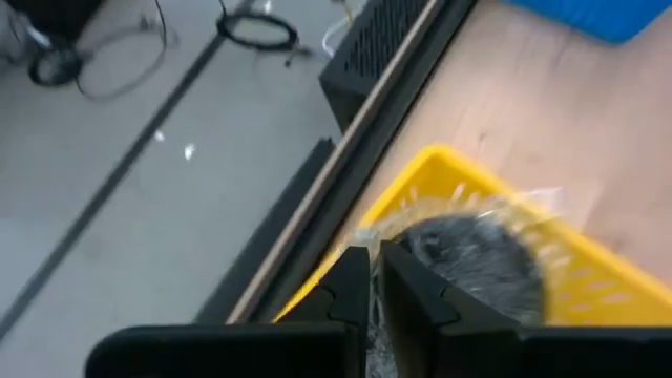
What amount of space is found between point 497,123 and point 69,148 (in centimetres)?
176.2

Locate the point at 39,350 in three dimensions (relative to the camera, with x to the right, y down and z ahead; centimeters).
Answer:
(-100.2, 52.5, 112.8)

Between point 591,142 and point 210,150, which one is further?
point 210,150

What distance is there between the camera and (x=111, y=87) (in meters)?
1.52

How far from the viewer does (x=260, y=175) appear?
1168 millimetres

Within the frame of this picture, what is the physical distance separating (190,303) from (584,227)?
1.12 m

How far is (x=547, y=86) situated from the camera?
8.00 inches

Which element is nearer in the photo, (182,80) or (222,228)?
(222,228)

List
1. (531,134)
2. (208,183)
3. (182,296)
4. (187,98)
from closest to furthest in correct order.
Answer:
(531,134), (182,296), (208,183), (187,98)

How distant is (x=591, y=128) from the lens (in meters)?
0.19

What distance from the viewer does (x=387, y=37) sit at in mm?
555

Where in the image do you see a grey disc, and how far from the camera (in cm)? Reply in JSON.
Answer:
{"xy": [478, 264], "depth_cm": 12.5}

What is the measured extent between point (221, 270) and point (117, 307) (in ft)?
1.27

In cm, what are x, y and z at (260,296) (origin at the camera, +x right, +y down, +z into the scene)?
(-3.8, 5.1, 16.8)

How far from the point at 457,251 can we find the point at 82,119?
1.83 meters

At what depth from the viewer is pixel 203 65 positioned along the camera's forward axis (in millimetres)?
1415

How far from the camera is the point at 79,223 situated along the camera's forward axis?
1.28 m

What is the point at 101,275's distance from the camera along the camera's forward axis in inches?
46.25

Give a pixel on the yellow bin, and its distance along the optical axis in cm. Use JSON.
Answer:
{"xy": [588, 277], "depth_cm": 12.5}
